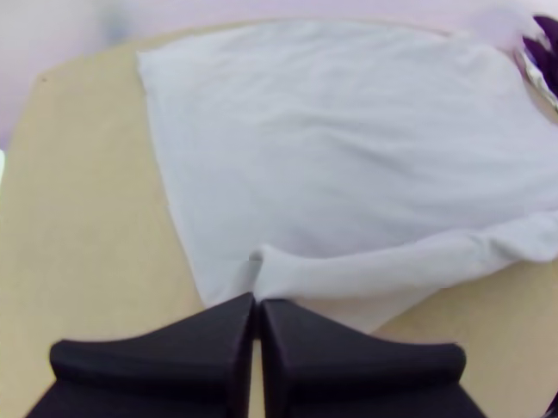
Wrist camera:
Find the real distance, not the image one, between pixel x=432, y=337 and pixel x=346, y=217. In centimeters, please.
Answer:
about 13.1 cm
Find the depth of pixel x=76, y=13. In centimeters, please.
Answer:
about 32.6 cm
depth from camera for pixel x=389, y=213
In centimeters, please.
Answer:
about 25.5 cm
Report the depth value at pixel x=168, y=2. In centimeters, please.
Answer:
about 38.5 cm
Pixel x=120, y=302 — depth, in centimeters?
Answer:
about 20.7 cm
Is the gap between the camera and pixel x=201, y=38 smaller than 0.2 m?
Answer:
no
